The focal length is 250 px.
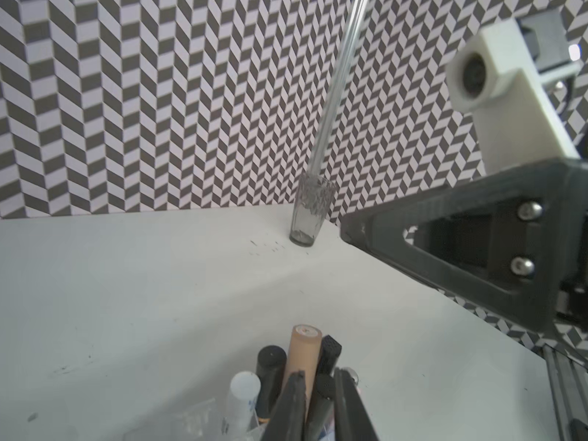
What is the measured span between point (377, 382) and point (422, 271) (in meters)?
0.258

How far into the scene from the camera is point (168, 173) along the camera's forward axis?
525 mm

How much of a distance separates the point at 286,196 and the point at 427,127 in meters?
0.425

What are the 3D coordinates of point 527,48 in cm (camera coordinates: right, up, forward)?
(11.7, 8.1, 12.1)

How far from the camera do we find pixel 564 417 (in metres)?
0.309

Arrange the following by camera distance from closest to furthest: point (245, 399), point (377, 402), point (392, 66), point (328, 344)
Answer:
point (245, 399), point (328, 344), point (377, 402), point (392, 66)

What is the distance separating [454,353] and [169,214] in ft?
1.911

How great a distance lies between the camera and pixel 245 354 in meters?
0.285

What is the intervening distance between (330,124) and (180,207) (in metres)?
0.478

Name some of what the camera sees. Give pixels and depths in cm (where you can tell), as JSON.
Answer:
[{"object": "tan lipstick", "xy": [303, 355]}, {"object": "grey tumbler", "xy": [311, 214], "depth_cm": 52.4}, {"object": "organizer", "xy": [195, 419]}, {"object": "tabletop", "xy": [127, 285], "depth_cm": 33.3}, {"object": "round-capped black lipstick", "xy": [270, 362]}, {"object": "white lipstick", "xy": [243, 394], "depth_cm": 14.4}]

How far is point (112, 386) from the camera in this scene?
226mm

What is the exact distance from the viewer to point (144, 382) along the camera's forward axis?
23.4 centimetres

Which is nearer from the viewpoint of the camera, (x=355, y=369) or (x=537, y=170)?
(x=537, y=170)

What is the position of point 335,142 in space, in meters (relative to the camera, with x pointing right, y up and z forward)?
(0.133, 0.222, 0.764)

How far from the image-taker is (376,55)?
65.8cm

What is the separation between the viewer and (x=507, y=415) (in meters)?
0.297

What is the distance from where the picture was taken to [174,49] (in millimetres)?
457

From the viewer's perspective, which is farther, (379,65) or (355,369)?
(379,65)
